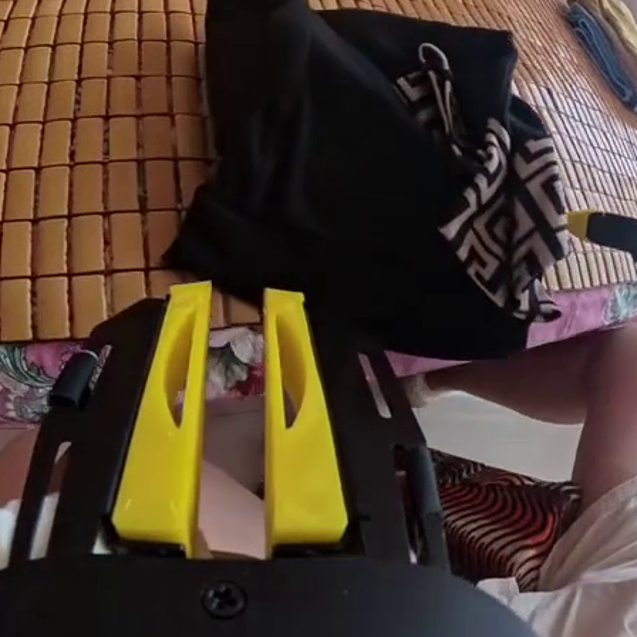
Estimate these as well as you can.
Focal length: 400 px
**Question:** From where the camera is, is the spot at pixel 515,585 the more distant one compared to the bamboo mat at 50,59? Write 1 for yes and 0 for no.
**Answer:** 1

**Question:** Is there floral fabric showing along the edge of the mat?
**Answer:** Yes, pink floral fabric shows along the mat's edge.

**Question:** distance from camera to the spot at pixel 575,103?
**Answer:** Looks like 51.1 cm.

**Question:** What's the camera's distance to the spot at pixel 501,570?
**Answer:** The camera is 33.4 cm from the spot at pixel 501,570.

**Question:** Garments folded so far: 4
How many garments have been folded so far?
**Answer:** 4 garments have been folded so far.

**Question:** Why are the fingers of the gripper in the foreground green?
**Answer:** They aren't green; the gripper's fingers are yellow.

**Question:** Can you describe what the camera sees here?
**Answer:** A gripper with yellow fingers points toward a piece of black fabric with a black-and-light geometric pattern on part of it. The fabric lies on a mat made of small brown tiles, with pink floral cloth showing along its edge. A person's bare legs are visible near the bottom, and part of another yellow-tipped tool shows at the right.

